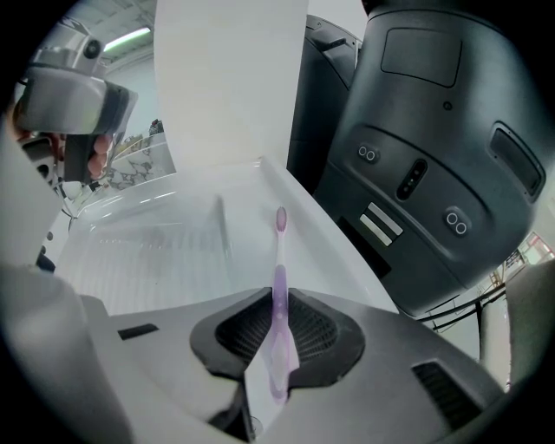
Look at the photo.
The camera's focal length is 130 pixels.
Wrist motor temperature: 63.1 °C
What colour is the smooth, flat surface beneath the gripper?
The surface beneath the gripper is white.

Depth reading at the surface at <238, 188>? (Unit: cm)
20.6 centimetres.

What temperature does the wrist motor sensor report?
The wrist motor sensor reports 63.1 °C.

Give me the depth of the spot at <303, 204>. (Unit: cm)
15.6 centimetres.

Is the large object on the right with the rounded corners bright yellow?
No, it's dark grey.

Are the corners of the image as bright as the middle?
No, the corners of the image are black, while the middle is much brighter.

